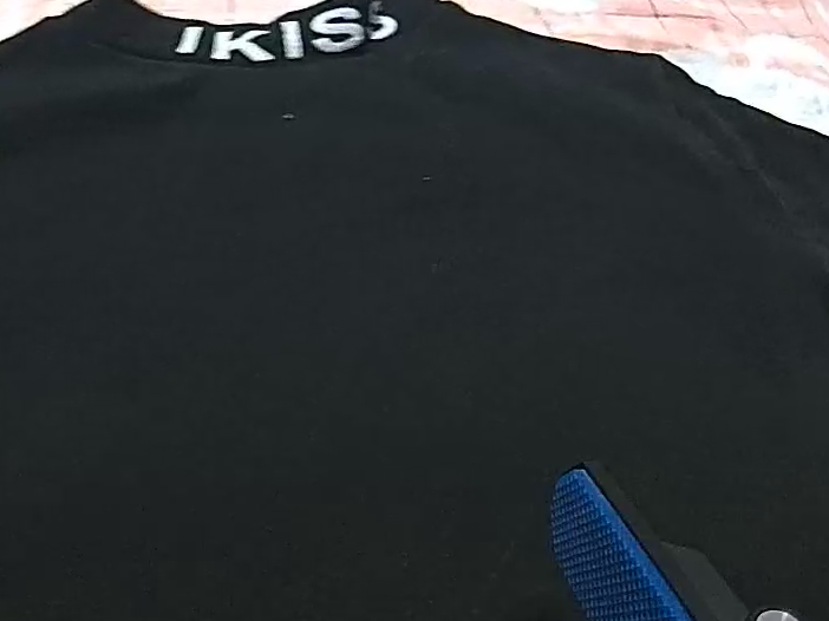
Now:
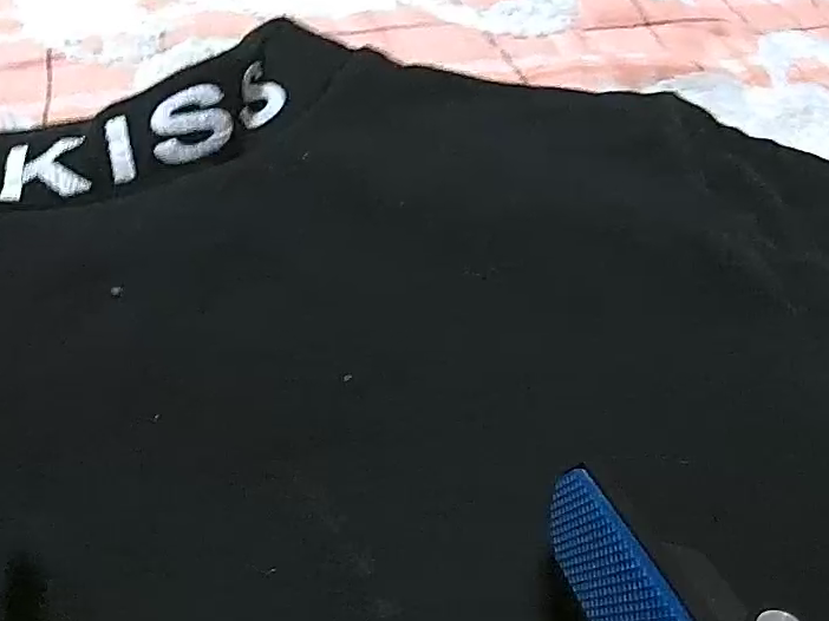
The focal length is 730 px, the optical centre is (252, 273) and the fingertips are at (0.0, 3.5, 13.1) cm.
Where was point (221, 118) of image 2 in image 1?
[357, 29]
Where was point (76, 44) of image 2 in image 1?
out of view
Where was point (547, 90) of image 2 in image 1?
[570, 43]
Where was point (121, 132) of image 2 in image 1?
[292, 29]
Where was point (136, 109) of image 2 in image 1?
[302, 16]
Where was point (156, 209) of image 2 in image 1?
[314, 75]
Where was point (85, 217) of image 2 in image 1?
[266, 79]
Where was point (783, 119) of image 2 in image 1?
[751, 89]
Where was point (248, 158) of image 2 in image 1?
[372, 56]
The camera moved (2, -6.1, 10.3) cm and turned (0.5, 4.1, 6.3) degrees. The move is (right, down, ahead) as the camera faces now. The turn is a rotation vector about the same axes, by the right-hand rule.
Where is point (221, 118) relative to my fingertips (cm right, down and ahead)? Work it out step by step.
Match in image 1: (357, 29)
Lens distortion: too large to triangulate
Estimated depth ≈ 18.8 cm
Right of the camera = (x − centre x) × depth ÷ focal length = (221 − 252) × 18.8 ÷ 730 = -0.8 cm
Down from the camera = (y − centre y) × depth ÷ focal length = (118 − 273) × 18.8 ÷ 730 = -4.0 cm
From the fingertips = (right, down, depth) − fingertips = (-0.8, -4.0, 18.8) − (0.0, 3.5, 13.1) = (-0.8, -7.5, 5.7) cm
Between the fingers? no
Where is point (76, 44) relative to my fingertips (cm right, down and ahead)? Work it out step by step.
Match in image 1: out of view, so can't triangulate
Estimated depth ≈ 25.2 cm
Right of the camera ≈ -6.4 cm
Down from the camera ≈ -8.4 cm
From the fingertips = (right, down, depth) − fingertips = (-6.4, -8.4, 25.2) − (0.0, 3.5, 13.1) = (-6.4, -11.9, 12.1) cm
Between the fingers? no
